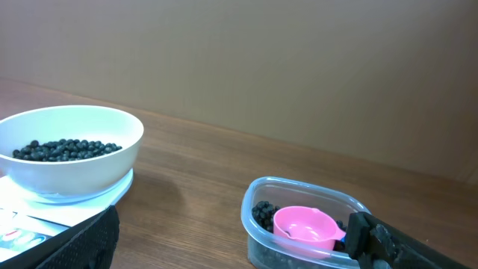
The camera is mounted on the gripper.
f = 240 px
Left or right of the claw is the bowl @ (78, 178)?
My answer: left.

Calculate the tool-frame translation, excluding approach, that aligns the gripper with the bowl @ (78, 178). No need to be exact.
In the gripper frame, pointing the fingers straight at the bowl @ (78, 178) calls for a shift of 7 inches to the left and 3 inches down.

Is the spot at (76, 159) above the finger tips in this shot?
Yes.

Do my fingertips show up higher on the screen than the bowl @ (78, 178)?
No.

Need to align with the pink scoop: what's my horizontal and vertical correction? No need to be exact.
It needs 3 inches to the right and 6 inches down.

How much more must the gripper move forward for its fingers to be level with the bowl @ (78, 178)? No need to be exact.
About 6 inches, forward only.

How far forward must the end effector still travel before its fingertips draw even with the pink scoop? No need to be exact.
About 6 inches along the axis.

